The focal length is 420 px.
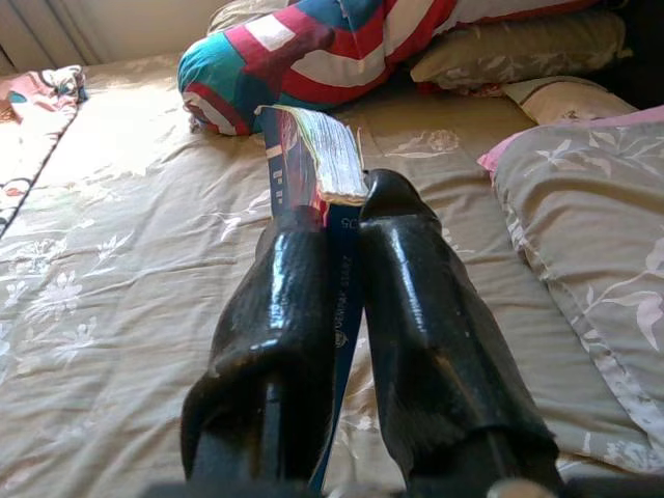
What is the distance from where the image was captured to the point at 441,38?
0.759m

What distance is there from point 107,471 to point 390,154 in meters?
0.609

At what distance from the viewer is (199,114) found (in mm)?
818

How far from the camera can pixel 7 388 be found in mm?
481

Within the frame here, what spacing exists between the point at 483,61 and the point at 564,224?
44.1 cm

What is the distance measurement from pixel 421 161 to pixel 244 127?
35.2 cm

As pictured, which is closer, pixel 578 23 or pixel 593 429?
pixel 593 429

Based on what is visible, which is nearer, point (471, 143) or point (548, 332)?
point (548, 332)

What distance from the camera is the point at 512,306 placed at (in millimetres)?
490

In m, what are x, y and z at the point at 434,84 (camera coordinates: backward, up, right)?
(-0.851, 0.333, 0.218)

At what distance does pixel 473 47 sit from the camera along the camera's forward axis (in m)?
0.759

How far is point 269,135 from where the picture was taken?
0.540ft

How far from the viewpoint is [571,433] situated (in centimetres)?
37.6

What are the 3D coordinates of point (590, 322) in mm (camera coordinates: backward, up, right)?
(-413, -78, 265)

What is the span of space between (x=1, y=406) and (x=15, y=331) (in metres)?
0.113

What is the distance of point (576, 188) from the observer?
1.593 ft

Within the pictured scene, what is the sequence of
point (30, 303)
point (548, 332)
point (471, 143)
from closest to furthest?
point (548, 332), point (30, 303), point (471, 143)

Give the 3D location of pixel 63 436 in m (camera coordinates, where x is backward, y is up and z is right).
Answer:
(-0.430, -0.200, -0.277)

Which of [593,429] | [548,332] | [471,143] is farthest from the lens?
[471,143]

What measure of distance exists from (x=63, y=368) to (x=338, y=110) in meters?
0.657

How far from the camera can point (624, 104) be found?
0.711m

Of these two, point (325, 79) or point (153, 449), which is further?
point (325, 79)

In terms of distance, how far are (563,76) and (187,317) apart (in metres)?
0.826
